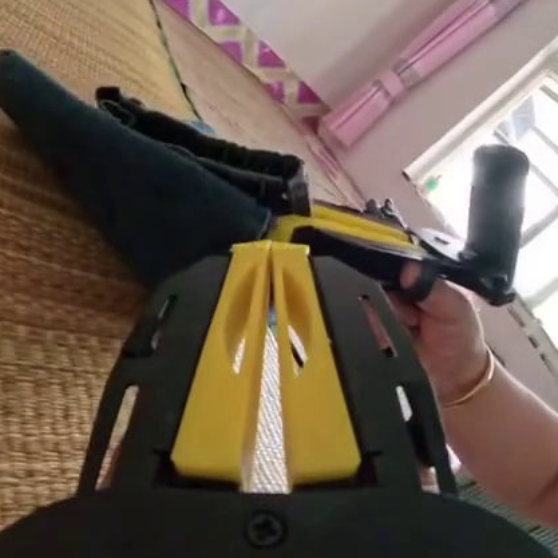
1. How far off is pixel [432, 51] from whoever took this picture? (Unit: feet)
8.8
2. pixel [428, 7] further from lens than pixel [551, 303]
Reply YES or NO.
YES
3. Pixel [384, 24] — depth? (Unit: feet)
9.3
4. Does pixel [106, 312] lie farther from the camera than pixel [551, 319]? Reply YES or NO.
NO
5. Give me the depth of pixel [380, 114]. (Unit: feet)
10.1
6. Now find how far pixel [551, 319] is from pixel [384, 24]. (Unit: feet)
9.2
